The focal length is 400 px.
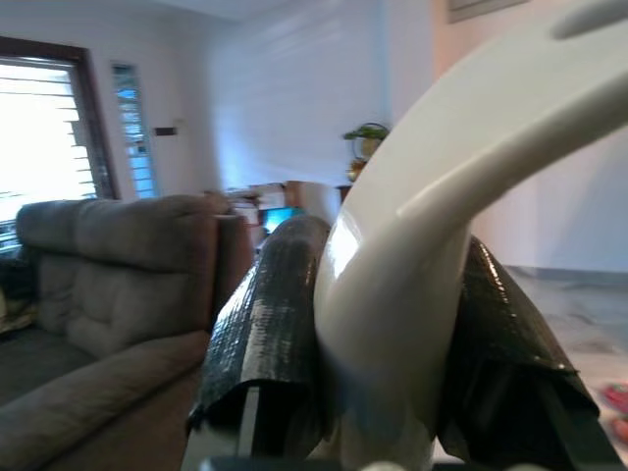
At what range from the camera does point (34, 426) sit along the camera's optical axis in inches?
33.15

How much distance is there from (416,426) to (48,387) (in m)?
1.16

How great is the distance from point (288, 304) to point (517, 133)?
0.135 ft

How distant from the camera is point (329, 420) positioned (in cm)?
6.5

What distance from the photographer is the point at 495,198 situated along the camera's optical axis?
2.38 inches

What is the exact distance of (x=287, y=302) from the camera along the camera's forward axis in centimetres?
6.1

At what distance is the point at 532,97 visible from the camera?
0.06 metres

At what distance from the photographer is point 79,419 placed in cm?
87.7

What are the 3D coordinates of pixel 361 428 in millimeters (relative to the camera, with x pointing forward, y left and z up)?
(64, -8, -31)

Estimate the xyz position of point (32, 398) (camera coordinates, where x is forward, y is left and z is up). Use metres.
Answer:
(0.920, 0.649, -0.381)

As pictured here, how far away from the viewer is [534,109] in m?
0.06

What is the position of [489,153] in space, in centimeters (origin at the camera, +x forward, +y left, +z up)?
(5.7, -2.5, 1.1)

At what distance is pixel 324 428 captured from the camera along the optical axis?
65mm

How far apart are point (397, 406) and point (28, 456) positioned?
1.04 meters

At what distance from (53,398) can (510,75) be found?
1124 millimetres

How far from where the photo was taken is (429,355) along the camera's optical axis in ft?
0.19
